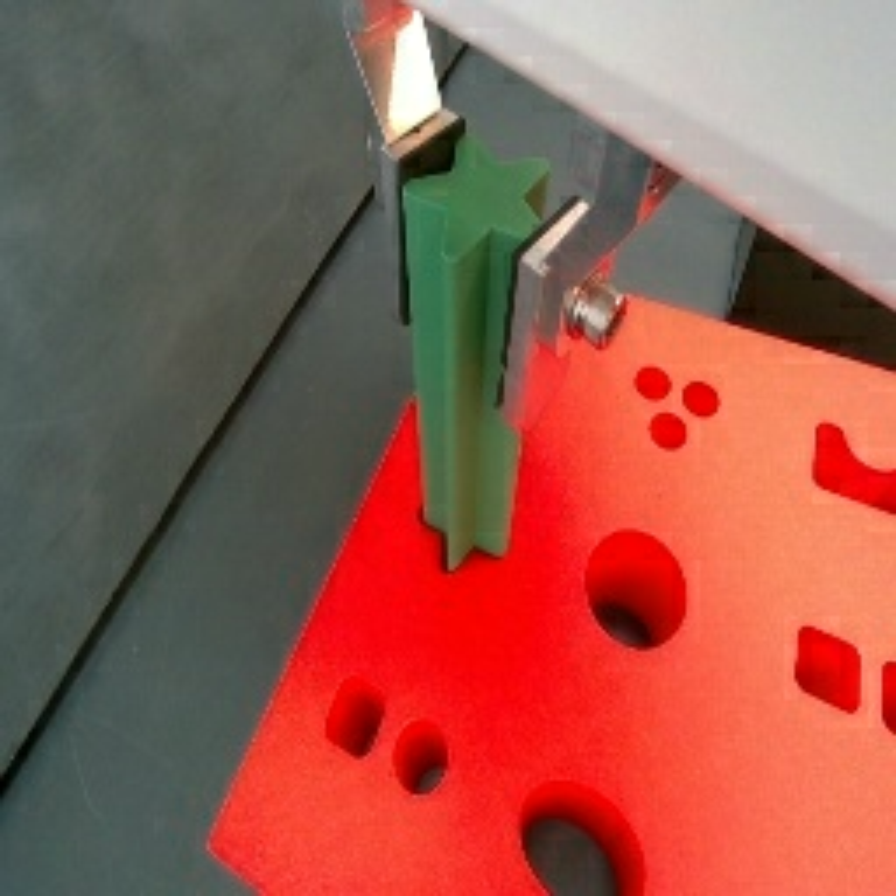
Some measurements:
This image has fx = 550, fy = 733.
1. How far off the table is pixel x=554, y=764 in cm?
Its height is 4.6 centimetres.
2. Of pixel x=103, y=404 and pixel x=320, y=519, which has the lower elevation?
Pixel x=320, y=519 is lower.
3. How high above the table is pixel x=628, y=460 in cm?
It's 4.7 centimetres up.
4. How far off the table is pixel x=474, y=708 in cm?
It's 4.7 centimetres up.
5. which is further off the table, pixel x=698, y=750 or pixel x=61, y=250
It's pixel x=61, y=250.
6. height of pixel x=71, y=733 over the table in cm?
It's 0.0 centimetres up.
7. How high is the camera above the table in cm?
It's 23.5 centimetres up.
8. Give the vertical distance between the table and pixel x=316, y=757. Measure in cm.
It's 4.8 centimetres up.
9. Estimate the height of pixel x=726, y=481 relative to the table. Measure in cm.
Its height is 4.6 centimetres.
